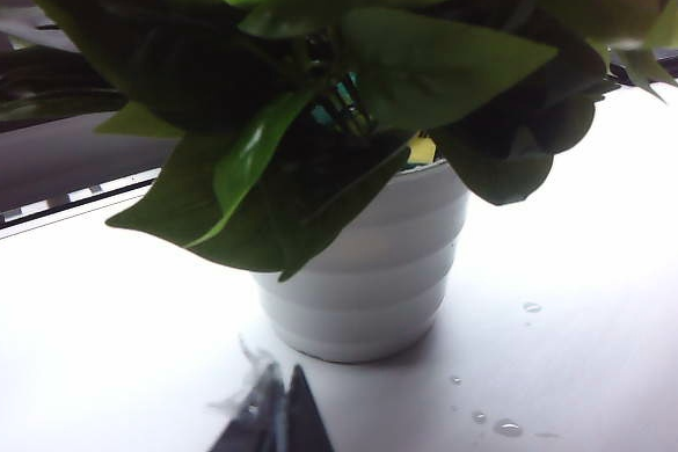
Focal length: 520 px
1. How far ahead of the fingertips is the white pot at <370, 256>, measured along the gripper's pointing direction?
14.2 cm
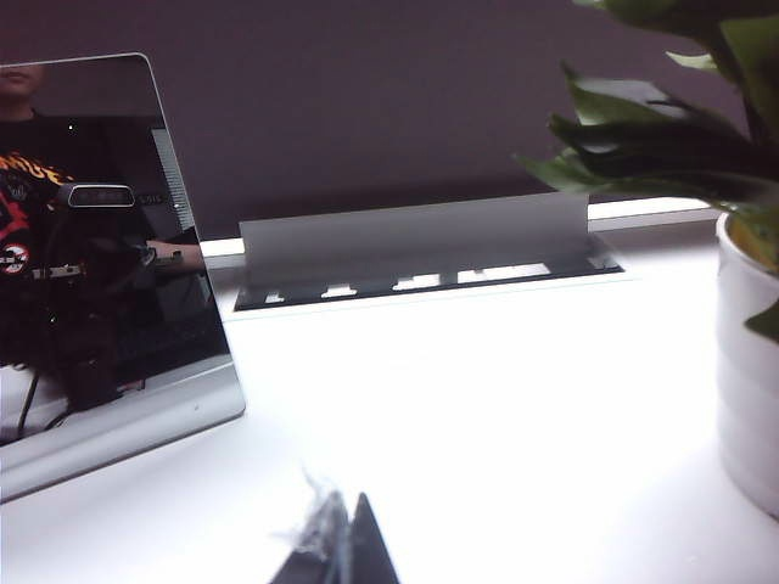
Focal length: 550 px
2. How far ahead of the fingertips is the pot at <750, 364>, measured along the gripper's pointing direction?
14.1 cm
